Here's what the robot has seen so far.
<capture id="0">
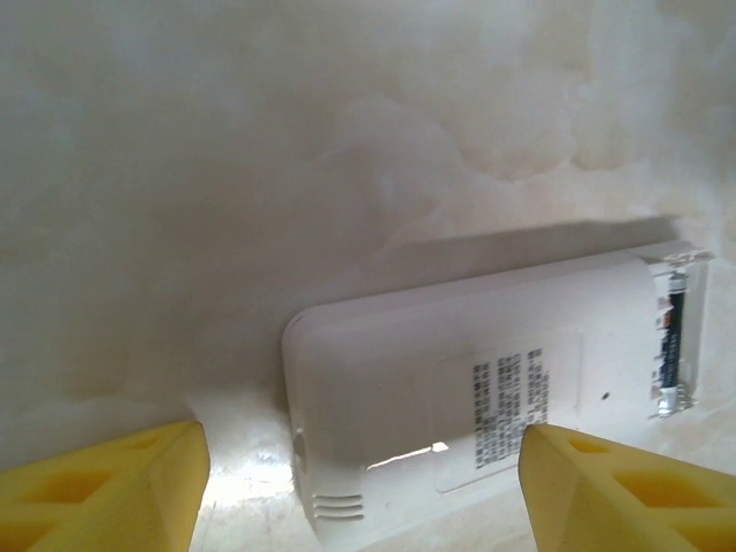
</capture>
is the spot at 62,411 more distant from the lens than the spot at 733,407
no
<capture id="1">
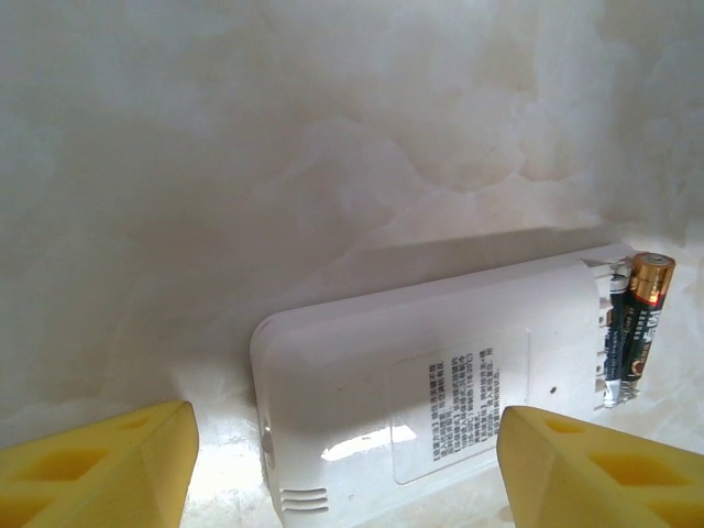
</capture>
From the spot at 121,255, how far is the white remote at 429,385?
2.9 inches
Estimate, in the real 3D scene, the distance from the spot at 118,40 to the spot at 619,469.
4.6 inches
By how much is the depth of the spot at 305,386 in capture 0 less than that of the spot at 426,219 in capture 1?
1.1 inches
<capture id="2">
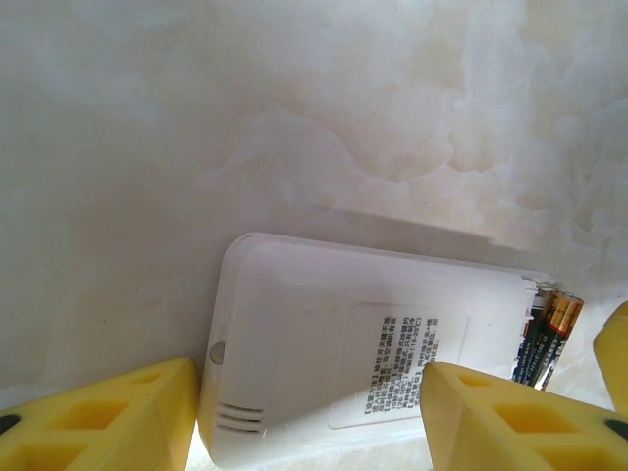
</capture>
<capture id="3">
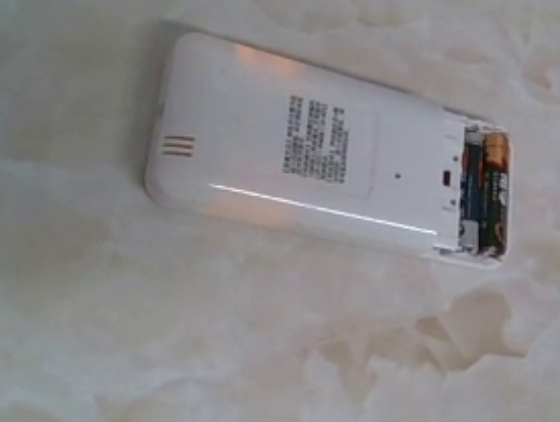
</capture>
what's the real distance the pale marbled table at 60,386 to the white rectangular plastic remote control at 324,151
4.0 inches
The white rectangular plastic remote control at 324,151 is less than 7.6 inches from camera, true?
no
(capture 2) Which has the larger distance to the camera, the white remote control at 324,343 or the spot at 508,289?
the spot at 508,289
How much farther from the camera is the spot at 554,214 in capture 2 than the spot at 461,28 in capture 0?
1.8 inches
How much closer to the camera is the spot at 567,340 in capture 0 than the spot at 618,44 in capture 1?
1.0 inches
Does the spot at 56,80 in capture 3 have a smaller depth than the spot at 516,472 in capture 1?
no
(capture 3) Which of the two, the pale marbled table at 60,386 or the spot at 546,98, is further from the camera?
the spot at 546,98
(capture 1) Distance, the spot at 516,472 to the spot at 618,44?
5.1 inches
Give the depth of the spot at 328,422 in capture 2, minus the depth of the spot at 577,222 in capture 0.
-1.2 inches
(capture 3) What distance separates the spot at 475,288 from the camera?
11.1 inches
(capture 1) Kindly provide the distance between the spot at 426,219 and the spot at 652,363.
4.7 inches
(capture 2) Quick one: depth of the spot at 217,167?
3.5 inches
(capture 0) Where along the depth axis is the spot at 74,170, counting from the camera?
3.1 inches
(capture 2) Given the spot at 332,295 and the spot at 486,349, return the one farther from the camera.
the spot at 486,349
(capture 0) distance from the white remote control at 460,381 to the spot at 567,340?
1.2 inches
